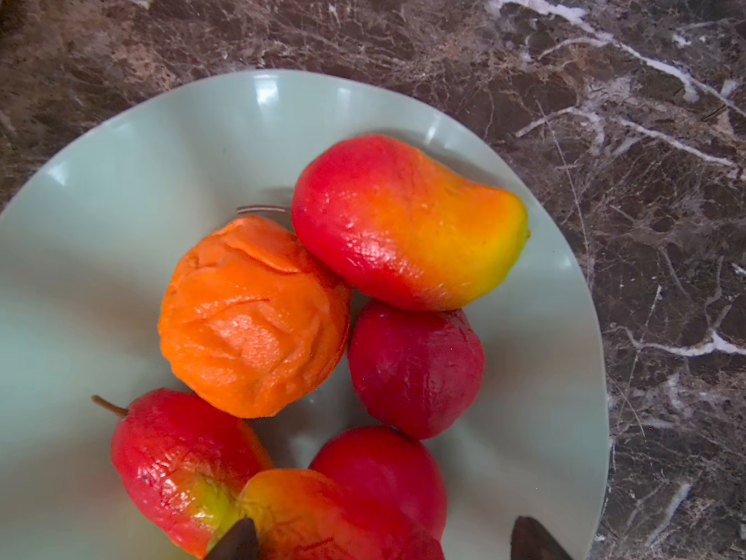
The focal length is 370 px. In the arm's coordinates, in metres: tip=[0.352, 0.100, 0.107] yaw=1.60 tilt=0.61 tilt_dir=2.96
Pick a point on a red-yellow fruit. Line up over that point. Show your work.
Red-yellow fruit: pixel (345, 556)
Spot straight below the gripper: (385, 535)
Gap right in the image ~ -0.010 m
Gap up in the image ~ 0.000 m
Image right, in the arm's axes = (cos(yaw), sin(yaw)) = (cos(1.60), sin(1.60)) = (-0.029, 1.000)
Image up, in the arm's axes = (-sin(yaw), cos(yaw)) = (-1.000, -0.029)
Move = gap right * image right + gap up * image up = -0.010 * (-0.029, 1.000) + 0.000 * (-1.000, -0.029) = (0.000, -0.010) m
Target = tip + move = (0.352, 0.100) + (0.000, -0.010) = (0.352, 0.090) m
Length of the move = sqrt(0.000**2 + (-0.010)**2) = 0.010 m
Lined up to begin with (within 0.02 m)? 0.010 < 0.02, so yes
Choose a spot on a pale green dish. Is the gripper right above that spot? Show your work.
Pale green dish: pixel (30, 327)
Spot straight below the gripper: (385, 535)
Gap right in the image ~ -0.116 m
Gap up in the image ~ 0.053 m
Image right, in the arm's axes = (cos(yaw), sin(yaw)) = (cos(1.60), sin(1.60)) = (-0.029, 1.000)
Image up, in the arm's axes = (-sin(yaw), cos(yaw)) = (-1.000, -0.029)
Move = gap right * image right + gap up * image up = -0.116 * (-0.029, 1.000) + 0.053 * (-1.000, -0.029) = (-0.050, -0.118) m
Target = tip + move = (0.352, 0.100) + (-0.050, -0.118) = (0.302, -0.018) m
Length of the move = sqrt((-0.050)**2 + (-0.118)**2) = 0.128 m
Lined up (within 0.02 m)? 0.128 >= 0.02, so no
